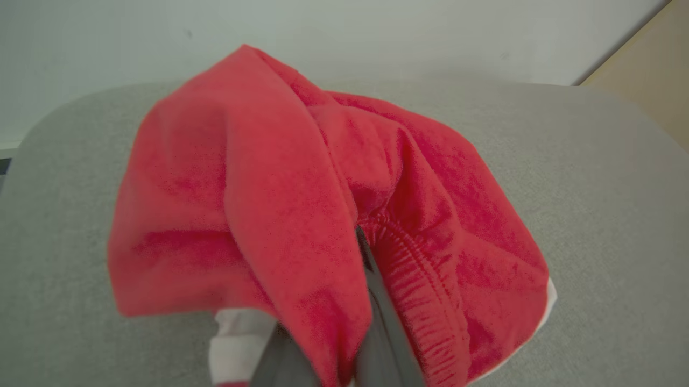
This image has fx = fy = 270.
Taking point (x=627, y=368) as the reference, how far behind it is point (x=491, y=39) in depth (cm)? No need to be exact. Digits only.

36

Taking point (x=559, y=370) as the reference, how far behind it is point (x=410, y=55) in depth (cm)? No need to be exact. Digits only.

35

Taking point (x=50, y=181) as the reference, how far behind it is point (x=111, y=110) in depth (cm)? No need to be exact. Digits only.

3

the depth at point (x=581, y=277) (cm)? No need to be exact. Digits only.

17

